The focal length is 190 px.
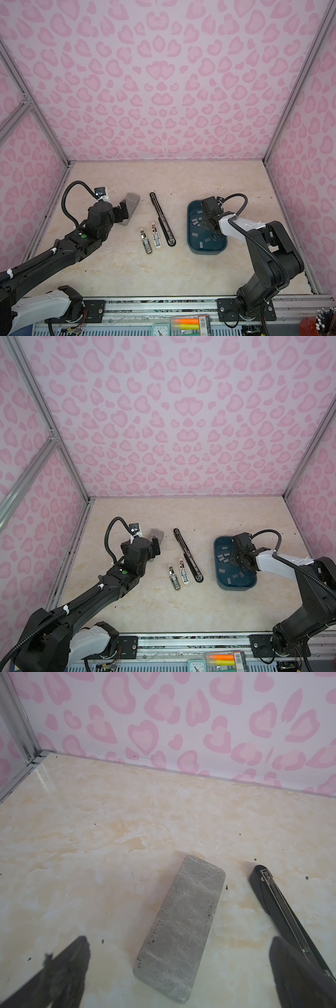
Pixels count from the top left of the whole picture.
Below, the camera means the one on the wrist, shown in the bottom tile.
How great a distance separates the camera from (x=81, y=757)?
19.66 inches

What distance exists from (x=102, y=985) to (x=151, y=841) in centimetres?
20.0

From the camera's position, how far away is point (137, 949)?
24.0 centimetres

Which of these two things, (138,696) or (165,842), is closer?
(165,842)

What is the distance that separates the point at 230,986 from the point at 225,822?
0.842 ft

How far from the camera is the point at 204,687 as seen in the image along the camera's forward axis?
0.368 m

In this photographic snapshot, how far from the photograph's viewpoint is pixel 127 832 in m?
0.350

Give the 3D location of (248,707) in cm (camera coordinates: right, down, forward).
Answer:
(16.6, -25.7, 38.0)

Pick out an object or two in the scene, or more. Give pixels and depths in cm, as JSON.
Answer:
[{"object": "grey speckled block", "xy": [183, 927], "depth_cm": 22.4}]

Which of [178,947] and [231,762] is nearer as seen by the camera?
[178,947]

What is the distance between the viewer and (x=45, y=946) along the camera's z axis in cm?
23.8

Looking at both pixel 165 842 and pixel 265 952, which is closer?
pixel 265 952

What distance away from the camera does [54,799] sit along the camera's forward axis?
388 millimetres

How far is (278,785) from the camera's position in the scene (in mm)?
484

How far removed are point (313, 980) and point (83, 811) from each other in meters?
0.388

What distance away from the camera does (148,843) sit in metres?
0.337

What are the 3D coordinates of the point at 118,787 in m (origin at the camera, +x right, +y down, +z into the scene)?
(-0.108, -0.107, 0.420)

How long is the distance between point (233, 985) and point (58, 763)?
0.527 m
